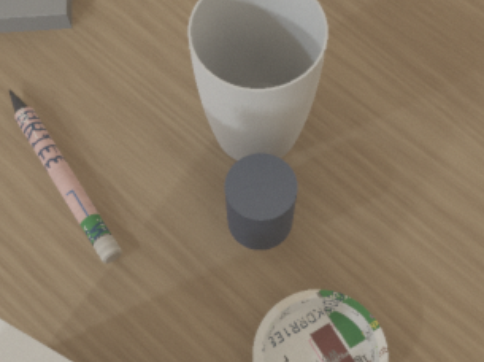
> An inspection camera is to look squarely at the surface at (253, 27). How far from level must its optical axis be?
4°
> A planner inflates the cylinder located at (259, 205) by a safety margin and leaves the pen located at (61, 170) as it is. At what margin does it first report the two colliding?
5.5 cm
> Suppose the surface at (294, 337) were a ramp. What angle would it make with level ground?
0°
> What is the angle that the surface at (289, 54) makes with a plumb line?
5°
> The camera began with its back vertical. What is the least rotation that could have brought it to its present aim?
66°
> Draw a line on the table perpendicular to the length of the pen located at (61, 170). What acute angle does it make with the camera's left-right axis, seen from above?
31°
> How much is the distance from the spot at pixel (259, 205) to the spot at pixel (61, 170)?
11.1 cm
